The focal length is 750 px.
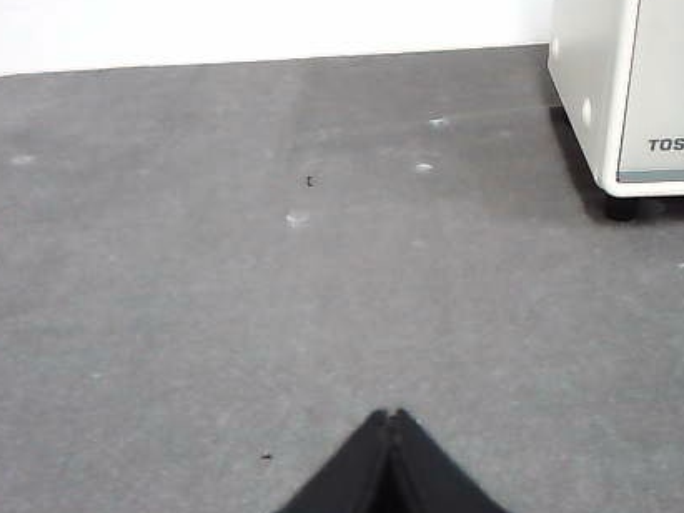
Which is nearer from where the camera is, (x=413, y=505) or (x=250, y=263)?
(x=413, y=505)

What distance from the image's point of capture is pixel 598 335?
334mm

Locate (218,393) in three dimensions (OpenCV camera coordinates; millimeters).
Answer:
(-52, 59, 323)

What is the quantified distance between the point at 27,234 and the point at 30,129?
0.18 m

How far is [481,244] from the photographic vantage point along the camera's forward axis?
40.9 cm

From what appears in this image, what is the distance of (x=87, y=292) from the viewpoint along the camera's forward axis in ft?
1.31

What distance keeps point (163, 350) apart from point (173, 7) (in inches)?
17.58

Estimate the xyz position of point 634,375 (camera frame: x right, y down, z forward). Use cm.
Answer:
(12.3, 5.0, 31.0)

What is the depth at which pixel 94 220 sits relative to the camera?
1.541 ft

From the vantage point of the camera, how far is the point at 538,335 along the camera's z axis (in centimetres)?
33.8

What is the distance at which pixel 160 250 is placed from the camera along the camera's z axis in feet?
1.42

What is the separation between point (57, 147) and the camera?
57.7cm

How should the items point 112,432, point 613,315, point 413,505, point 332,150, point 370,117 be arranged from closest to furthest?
point 413,505
point 112,432
point 613,315
point 332,150
point 370,117

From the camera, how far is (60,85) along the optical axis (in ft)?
2.31

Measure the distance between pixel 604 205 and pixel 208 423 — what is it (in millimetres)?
259

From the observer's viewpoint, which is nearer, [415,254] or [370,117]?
[415,254]

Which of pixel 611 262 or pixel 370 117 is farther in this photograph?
pixel 370 117

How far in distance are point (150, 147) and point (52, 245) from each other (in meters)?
0.14

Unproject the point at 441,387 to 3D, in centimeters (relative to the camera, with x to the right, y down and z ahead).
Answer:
(4.2, 5.5, 31.4)

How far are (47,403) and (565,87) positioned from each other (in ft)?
1.19

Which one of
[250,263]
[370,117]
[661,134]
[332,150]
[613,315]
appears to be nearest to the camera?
[613,315]

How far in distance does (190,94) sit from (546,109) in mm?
299

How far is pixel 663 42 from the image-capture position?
0.35 metres
